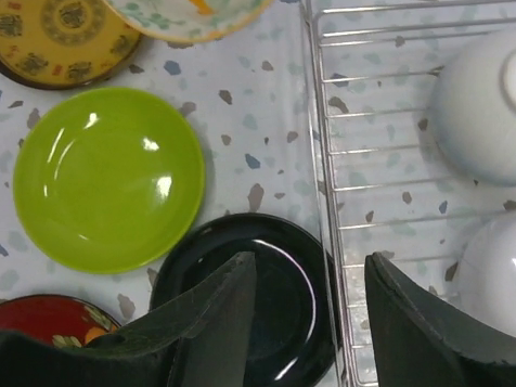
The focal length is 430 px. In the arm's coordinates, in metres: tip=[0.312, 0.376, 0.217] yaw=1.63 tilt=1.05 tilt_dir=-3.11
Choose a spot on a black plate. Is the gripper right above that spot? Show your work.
Black plate: at (293, 348)
Where the gripper would land: (299, 276)
Gap right in the image ≈ -0.004 m
Gap up in the image ≈ -0.056 m
Image right, in the arm's axes = (cos(yaw), sin(yaw)) = (cos(1.63), sin(1.63)) = (-0.059, 0.998)
Image up, in the arm's axes = (-sin(yaw), cos(yaw)) = (-0.998, -0.059)
Move = gap right × image right + gap up × image up = -0.004 × (-0.059, 0.998) + (-0.056) × (-0.998, -0.059) = (0.056, -0.001) m
Target = tip + move = (0.312, 0.376) + (0.056, -0.001) = (0.368, 0.375) m
Distance to move = √(0.056² + (-0.001)²) = 0.056 m
Lined up (within 0.02 m)? 0.056 ≥ 0.02, so no
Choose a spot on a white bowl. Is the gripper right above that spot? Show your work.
White bowl: at (512, 106)
Where the gripper would land: (299, 276)
Gap right in the image ≈ 0.137 m
Gap up in the image ≈ 0.107 m
Image right, in the arm's axes = (cos(yaw), sin(yaw)) = (cos(1.63), sin(1.63)) = (-0.059, 0.998)
Image up, in the arm's axes = (-sin(yaw), cos(yaw)) = (-0.998, -0.059)
Move = gap right × image right + gap up × image up = 0.137 × (-0.059, 0.998) + 0.107 × (-0.998, -0.059) = (-0.115, 0.130) m
Target = tip + move = (0.312, 0.376) + (-0.115, 0.130) = (0.197, 0.506) m
Distance to move = √((-0.115)² + 0.130²) = 0.174 m
Lined up (within 0.02 m)? 0.174 ≥ 0.02, so no
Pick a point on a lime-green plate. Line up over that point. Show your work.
Lime-green plate: at (110, 182)
Where the gripper would land: (299, 276)
Gap right in the image ≈ -0.157 m
Gap up in the image ≈ 0.075 m
Image right, in the arm's axes = (cos(yaw), sin(yaw)) = (cos(1.63), sin(1.63)) = (-0.059, 0.998)
Image up, in the arm's axes = (-sin(yaw), cos(yaw)) = (-0.998, -0.059)
Move = gap right × image right + gap up × image up = -0.157 × (-0.059, 0.998) + 0.075 × (-0.998, -0.059) = (-0.066, -0.161) m
Target = tip + move = (0.312, 0.376) + (-0.066, -0.161) = (0.246, 0.215) m
Distance to move = √((-0.066)² + (-0.161)²) = 0.174 m
Already lined up (within 0.02 m)? 0.174 ≥ 0.02, so no
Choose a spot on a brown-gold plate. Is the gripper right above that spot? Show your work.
Brown-gold plate: at (44, 30)
Where the gripper would land: (299, 276)
Gap right in the image ≈ -0.223 m
Gap up in the image ≈ 0.210 m
Image right, in the arm's axes = (cos(yaw), sin(yaw)) = (cos(1.63), sin(1.63)) = (-0.059, 0.998)
Image up, in the arm's axes = (-sin(yaw), cos(yaw)) = (-0.998, -0.059)
Move = gap right × image right + gap up × image up = -0.223 × (-0.059, 0.998) + 0.210 × (-0.998, -0.059) = (-0.196, -0.235) m
Target = tip + move = (0.312, 0.376) + (-0.196, -0.235) = (0.116, 0.141) m
Distance to move = √((-0.196)² + (-0.235)²) = 0.306 m
Lined up (within 0.02 m)? 0.306 ≥ 0.02, so no
